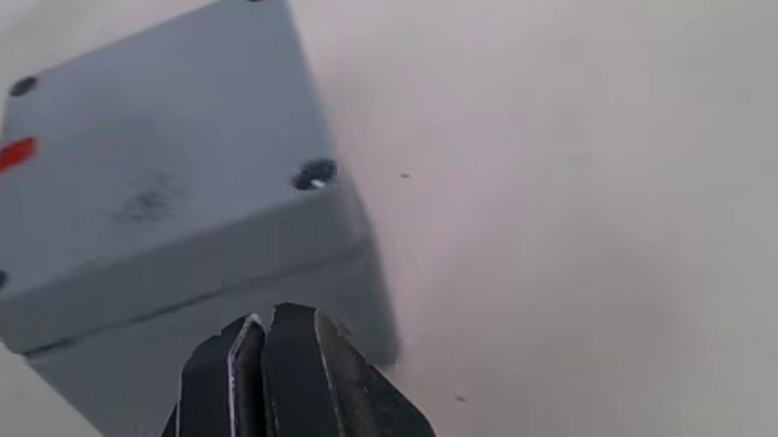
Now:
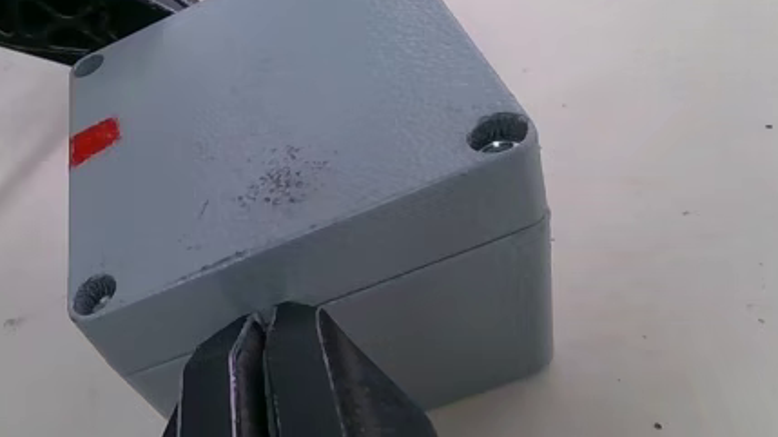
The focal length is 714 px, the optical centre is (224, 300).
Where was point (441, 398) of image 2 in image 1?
hidden
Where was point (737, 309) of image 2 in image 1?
[554, 289]
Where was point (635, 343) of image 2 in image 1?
[472, 318]
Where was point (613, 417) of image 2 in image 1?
[449, 378]
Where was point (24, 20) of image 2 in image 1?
moved
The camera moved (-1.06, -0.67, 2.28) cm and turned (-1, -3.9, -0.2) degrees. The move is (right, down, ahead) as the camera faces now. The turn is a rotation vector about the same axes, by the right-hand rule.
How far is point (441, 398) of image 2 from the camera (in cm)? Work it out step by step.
Same point in image 1: hidden, so can't triangulate
Estimated depth ≈ 13.0 cm
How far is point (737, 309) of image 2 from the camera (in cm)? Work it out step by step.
Same point in image 1: (554, 289)
Lens distortion: too large to triangulate
Estimated depth ≈ 13.2 cm
